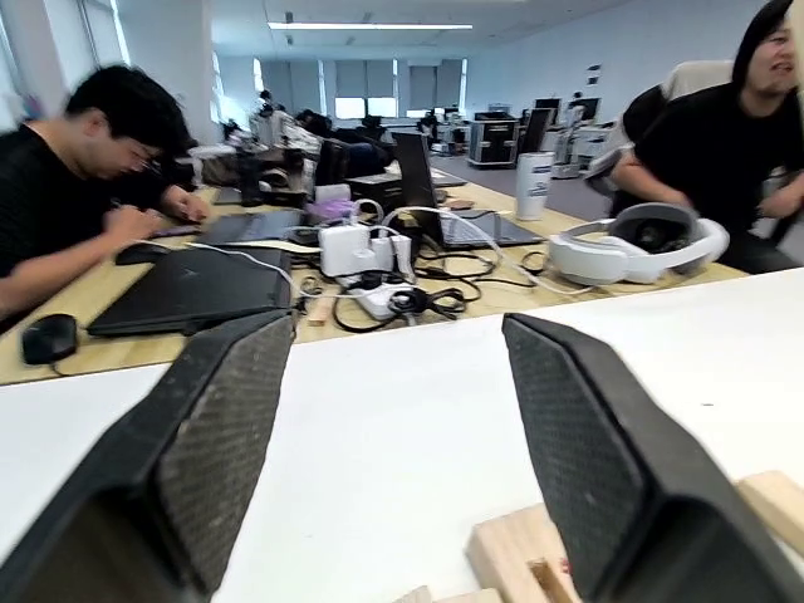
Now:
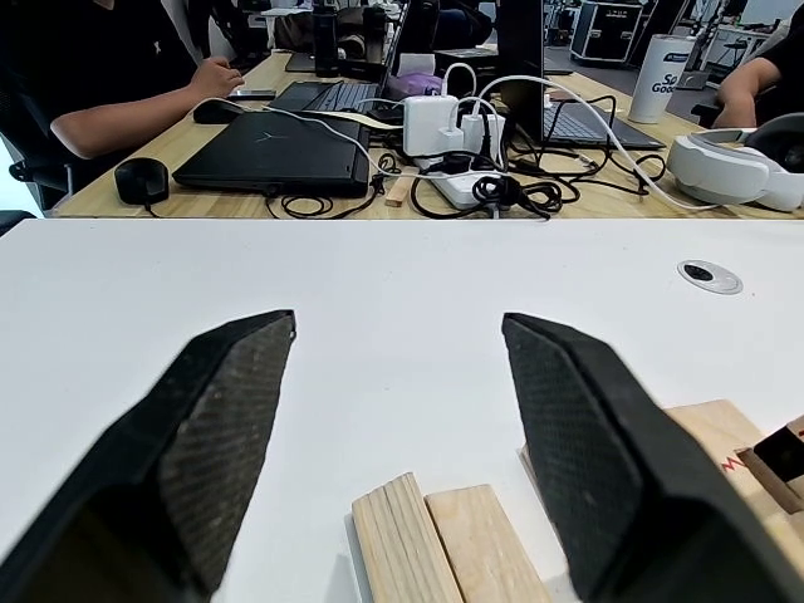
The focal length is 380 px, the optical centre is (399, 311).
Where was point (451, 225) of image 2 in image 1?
[372, 337]
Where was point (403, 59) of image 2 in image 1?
[320, 191]
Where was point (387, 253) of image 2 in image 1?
[311, 376]
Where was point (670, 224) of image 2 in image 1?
[558, 309]
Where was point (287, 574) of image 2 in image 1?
out of view
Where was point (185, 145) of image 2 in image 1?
[103, 292]
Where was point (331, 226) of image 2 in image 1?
hidden
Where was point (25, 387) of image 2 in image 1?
out of view
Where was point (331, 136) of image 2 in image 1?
[253, 266]
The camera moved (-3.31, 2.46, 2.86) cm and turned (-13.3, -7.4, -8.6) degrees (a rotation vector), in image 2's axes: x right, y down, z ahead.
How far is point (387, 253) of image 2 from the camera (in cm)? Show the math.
Same point in image 1: (311, 376)
Lens distortion: small
Corrected for the turn = (311, 376) rotated by (13.3, 7.4, 8.6) degrees = (360, 277)
Parallax in x = 360 − 387 = -27 px
Pixels from centre = 360 − 399 = -39 px
Depth = (focal length × move right − pixels from centre × move ahead) / parallax = (380 × (-3.31) − (-39) × 2.86) / (-27) = (-1257.8 − (-111.54)) / (-27) = -1146.26 / (-27) = 42.5 cm
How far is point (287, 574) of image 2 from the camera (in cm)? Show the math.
Same point in image 1: out of view, so can't triangulate
Depth by eye ≈ 19.0 cm
